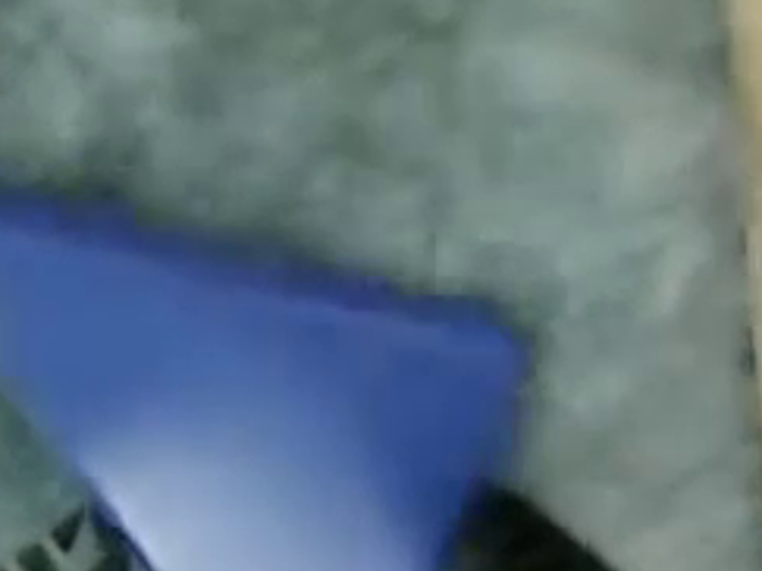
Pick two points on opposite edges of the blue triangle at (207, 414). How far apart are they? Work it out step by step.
True size ≈ 2.6 cm
Edge pixels: (98, 501), (380, 280)
Size in pixels = √((380 − 98)² + (501 − 280)²) = 358 px
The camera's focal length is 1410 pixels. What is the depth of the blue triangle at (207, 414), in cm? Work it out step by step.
Distance = focal length × true size / size in pixels = 1410 × 2.6 / 358 = 10.2 cm
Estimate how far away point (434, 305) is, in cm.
10.1
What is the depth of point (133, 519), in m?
0.103
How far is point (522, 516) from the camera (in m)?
0.111
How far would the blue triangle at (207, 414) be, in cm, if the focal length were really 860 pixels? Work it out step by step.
Distance = focal length × true size / size in pixels = 860 × 2.6 / 358 = 6.2 cm
